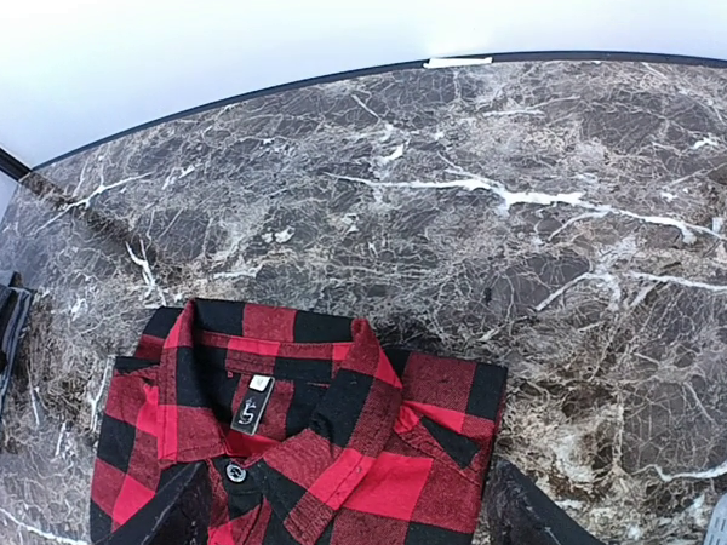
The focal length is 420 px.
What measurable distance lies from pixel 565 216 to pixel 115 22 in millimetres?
470

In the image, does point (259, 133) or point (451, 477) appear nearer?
point (451, 477)

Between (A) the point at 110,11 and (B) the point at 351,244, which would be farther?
(A) the point at 110,11

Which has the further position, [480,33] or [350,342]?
[480,33]

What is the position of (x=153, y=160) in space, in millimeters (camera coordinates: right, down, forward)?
(-241, -130, 425)

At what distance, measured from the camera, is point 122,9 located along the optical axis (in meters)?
0.320

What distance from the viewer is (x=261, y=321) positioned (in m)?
0.255

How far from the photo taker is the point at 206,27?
0.351m

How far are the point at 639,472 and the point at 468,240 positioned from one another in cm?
18.3

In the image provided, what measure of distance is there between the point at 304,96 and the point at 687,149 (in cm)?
34.3

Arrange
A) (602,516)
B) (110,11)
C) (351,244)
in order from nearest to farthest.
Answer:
(602,516) → (351,244) → (110,11)

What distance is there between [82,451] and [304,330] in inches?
10.67

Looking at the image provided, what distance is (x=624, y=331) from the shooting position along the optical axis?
0.704 feet

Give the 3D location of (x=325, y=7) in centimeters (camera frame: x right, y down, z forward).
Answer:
(-3.3, -24.3, 32.7)

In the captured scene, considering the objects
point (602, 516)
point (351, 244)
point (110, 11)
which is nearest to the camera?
point (602, 516)

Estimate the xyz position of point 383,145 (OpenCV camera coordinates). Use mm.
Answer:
(16, -102, 323)

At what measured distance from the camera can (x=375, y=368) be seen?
213mm

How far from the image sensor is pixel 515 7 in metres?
0.297

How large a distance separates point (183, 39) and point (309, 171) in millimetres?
220

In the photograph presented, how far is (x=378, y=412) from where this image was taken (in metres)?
0.206

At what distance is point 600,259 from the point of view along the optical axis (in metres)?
0.236

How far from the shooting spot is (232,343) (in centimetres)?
25.7

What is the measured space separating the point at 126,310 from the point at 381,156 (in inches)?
10.66
